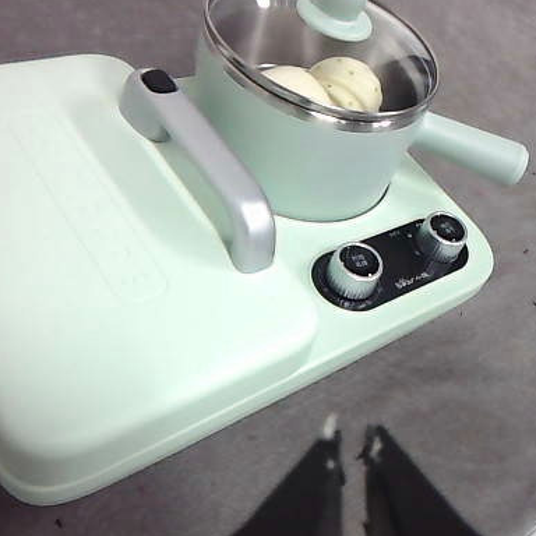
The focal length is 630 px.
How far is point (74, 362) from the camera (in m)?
0.285
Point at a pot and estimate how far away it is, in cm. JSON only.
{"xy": [324, 152], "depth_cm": 38.3}
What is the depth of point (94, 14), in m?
0.583
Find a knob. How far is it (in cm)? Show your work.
Pixel: (355, 264)
Edge pixels: (354, 243), (354, 299)
Size in the image = 299 − 243 = 56 px
True size ≈ 3.7 cm
Distance from the camera = focal length × true size ÷ size in the image = 630 × 3.7 ÷ 56 = 41.6 cm
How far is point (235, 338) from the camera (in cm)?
31.7
